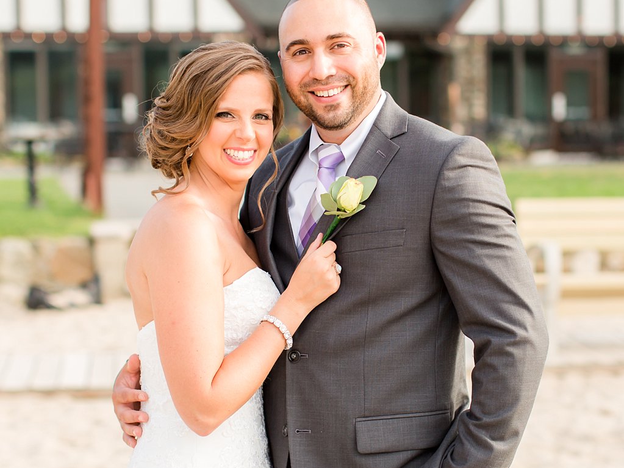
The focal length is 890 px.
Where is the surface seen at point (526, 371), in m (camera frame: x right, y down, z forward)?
(0.51, 0.33, 2.11)

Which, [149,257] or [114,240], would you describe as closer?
[149,257]

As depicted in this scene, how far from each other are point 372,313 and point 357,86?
580mm

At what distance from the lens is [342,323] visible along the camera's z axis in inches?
88.3

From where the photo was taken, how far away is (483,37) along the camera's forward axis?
2287cm

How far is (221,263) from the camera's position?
7.24 ft

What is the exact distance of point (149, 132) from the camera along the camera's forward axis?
236 cm

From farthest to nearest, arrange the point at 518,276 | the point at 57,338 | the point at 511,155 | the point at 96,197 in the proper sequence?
the point at 511,155 > the point at 96,197 > the point at 57,338 > the point at 518,276

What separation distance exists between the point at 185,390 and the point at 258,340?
0.21m

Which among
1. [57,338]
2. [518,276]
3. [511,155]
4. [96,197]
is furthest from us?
[511,155]

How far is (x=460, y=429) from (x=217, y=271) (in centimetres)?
71

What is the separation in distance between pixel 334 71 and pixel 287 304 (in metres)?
0.59

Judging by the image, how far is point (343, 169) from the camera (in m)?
2.38

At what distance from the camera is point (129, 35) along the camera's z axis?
21.7m

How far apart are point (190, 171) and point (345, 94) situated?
0.46 meters

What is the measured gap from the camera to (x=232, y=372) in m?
2.13

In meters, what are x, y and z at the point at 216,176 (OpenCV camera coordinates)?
(-0.26, -0.15, 2.38)

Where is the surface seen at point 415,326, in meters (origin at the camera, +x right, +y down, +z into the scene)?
(0.26, 0.23, 2.23)

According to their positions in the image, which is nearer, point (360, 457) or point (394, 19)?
point (360, 457)

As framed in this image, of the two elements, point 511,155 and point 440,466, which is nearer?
point 440,466

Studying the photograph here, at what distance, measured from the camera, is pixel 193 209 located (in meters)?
2.22

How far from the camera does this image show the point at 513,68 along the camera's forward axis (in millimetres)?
23960

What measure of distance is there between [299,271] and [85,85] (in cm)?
1045
